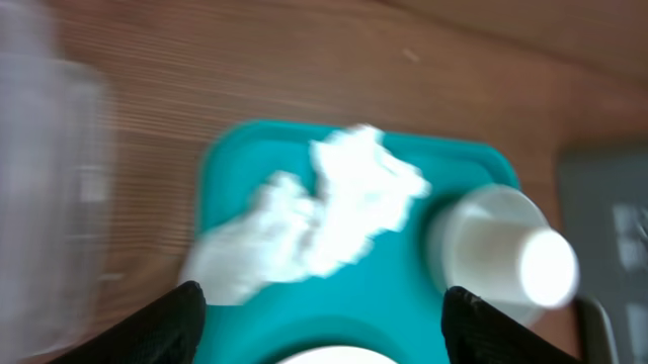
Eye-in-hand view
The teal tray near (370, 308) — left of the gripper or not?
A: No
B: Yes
A
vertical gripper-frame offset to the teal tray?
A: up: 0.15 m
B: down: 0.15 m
B
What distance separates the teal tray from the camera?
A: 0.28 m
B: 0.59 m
A
